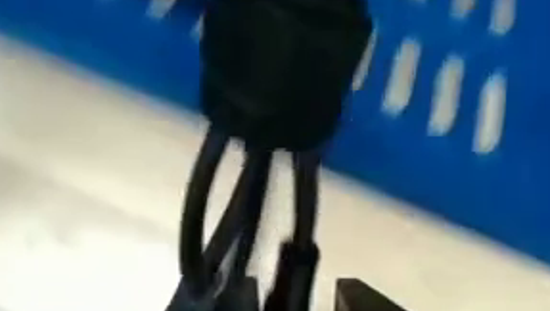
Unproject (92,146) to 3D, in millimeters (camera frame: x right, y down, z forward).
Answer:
(-52, -2, 175)

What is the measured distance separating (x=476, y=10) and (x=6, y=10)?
7.0cm

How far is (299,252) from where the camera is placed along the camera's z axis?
0.296ft

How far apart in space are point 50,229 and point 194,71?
0.145 m

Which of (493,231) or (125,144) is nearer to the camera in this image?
(493,231)

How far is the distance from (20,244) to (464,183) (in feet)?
0.589

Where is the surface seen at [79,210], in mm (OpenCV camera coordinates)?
(-63, 18, 196)

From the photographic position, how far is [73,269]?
8.63 inches

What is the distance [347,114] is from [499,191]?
0.074 feet

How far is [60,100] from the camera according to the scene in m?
0.166

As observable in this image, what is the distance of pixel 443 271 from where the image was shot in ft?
0.575

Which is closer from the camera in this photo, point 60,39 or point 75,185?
point 60,39

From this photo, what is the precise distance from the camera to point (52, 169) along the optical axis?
18.6 centimetres

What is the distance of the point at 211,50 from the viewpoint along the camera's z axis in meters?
0.072

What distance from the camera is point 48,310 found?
0.803ft

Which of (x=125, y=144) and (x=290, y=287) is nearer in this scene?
(x=290, y=287)

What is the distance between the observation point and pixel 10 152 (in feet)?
0.607
